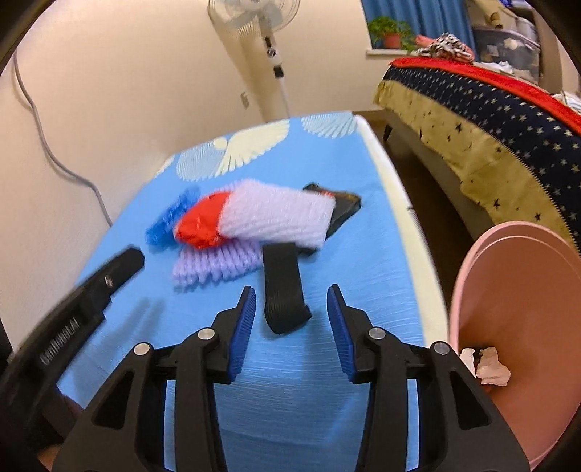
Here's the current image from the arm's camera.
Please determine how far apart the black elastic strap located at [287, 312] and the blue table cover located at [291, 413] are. 6.4 cm
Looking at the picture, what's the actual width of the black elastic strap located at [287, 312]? 2.4 cm
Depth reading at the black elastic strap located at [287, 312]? 13.1 cm
